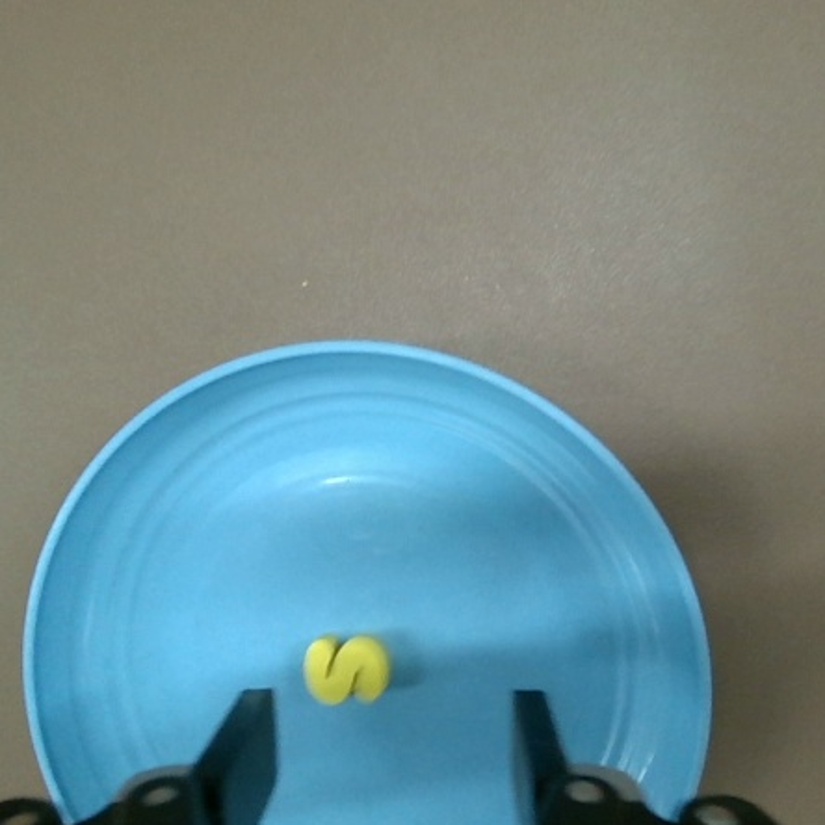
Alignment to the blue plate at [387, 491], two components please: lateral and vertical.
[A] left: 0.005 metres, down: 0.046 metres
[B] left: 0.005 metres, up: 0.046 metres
B
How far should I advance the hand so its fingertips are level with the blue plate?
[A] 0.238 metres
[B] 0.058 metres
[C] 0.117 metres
B
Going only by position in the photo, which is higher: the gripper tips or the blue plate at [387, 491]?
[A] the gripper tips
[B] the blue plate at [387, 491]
B
